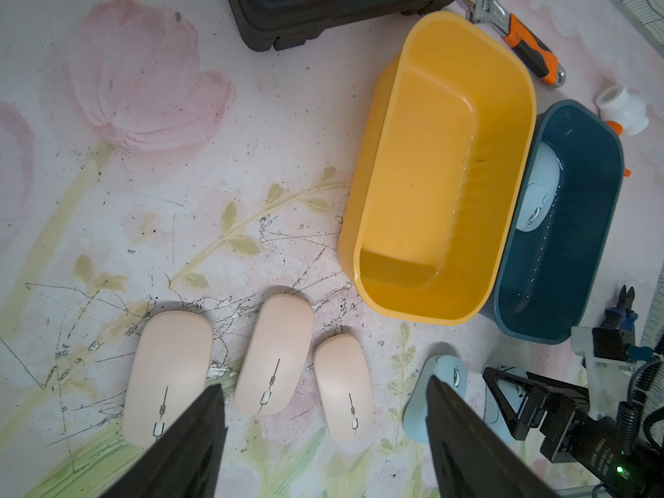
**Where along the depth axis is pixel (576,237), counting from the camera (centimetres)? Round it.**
approximately 37 cm

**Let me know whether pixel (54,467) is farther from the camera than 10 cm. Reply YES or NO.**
YES

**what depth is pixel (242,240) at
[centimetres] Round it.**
approximately 25 cm

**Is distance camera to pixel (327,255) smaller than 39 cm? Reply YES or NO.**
YES

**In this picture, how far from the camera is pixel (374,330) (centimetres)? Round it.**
approximately 32 cm

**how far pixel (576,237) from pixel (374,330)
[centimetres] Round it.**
approximately 29 cm

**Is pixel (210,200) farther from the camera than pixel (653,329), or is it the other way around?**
pixel (653,329)

